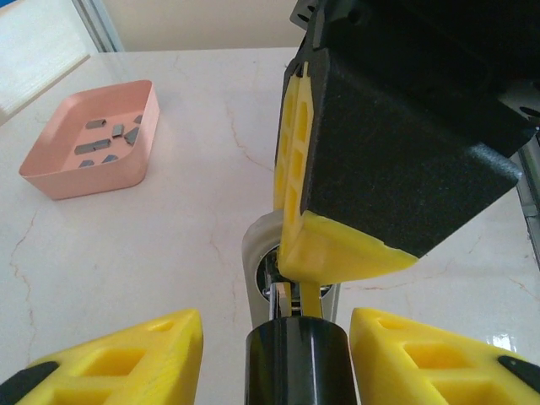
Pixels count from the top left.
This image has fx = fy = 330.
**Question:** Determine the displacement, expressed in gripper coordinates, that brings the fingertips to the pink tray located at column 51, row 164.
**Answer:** left: 0.272 m; down: 0.061 m; forward: 0.313 m

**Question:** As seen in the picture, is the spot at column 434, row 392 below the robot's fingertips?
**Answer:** yes

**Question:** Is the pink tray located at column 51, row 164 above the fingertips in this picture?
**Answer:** yes

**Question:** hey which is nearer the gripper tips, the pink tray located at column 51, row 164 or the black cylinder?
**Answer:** the black cylinder

